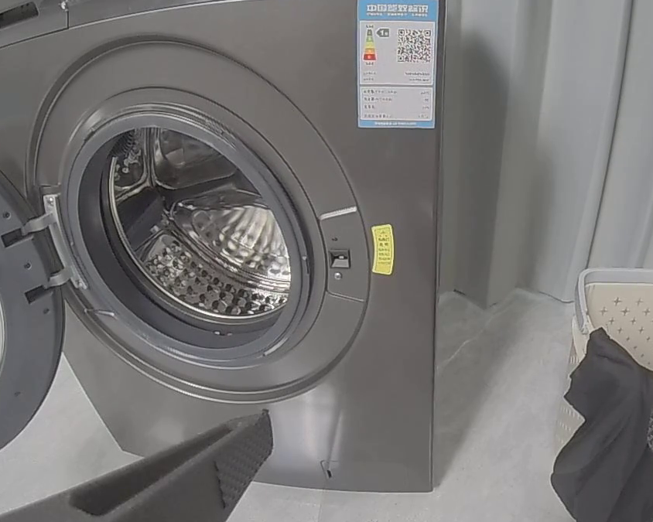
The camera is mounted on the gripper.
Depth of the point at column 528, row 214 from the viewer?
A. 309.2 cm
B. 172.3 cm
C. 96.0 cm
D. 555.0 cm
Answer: C.
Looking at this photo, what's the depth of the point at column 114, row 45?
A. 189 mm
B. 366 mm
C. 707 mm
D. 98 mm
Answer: B.
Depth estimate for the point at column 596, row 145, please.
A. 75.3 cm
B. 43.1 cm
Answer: A.
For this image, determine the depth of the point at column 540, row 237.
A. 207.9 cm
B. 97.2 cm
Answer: B.
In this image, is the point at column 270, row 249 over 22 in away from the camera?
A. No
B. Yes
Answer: B.
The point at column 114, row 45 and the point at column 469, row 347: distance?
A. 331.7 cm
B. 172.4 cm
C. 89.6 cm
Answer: C.
